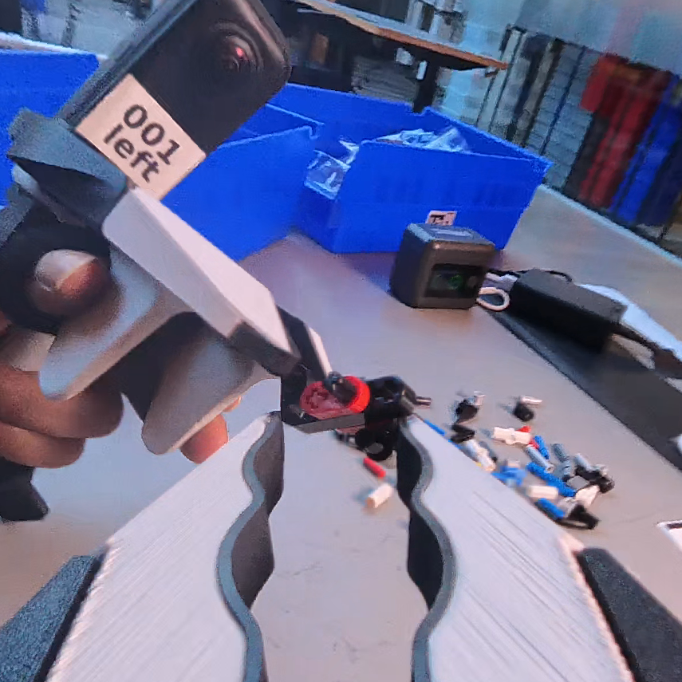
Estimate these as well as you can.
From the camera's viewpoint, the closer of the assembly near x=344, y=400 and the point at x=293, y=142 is the assembly near x=344, y=400.
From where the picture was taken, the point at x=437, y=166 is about 66.1 centimeters away.
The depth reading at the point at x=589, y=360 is 56.3 centimeters.
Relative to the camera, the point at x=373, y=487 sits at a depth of 33.4 centimeters.
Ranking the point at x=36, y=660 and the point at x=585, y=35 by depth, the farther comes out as the point at x=585, y=35.
